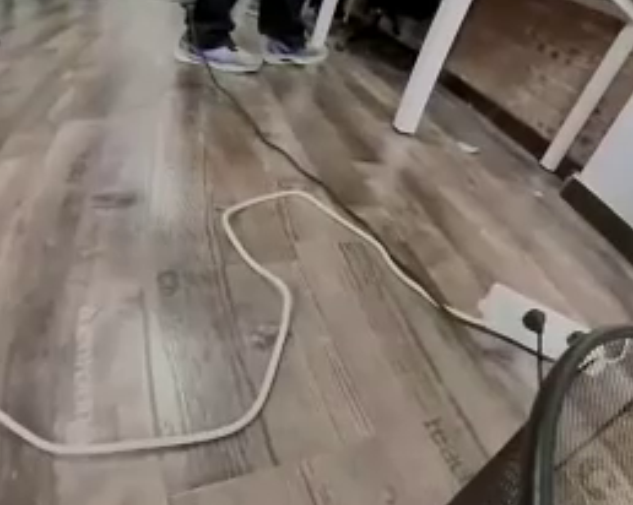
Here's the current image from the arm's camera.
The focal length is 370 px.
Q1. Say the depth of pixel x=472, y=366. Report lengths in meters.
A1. 0.43 meters

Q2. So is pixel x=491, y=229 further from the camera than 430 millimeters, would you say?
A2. yes

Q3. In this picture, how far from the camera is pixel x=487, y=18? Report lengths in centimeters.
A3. 179 centimeters

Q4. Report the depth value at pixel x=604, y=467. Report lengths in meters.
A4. 0.31 meters

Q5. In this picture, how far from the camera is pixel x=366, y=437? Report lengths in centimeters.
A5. 34 centimeters

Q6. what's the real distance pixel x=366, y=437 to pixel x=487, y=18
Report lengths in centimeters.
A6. 222 centimeters

